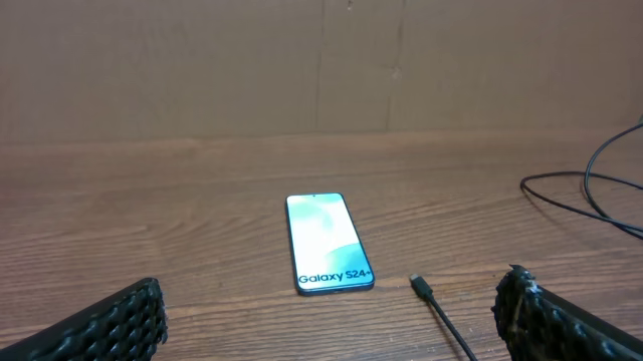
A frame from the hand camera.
Teleop here, how wide is the phone so I can set the jaws? (in cm)
Close to 7.3 cm.

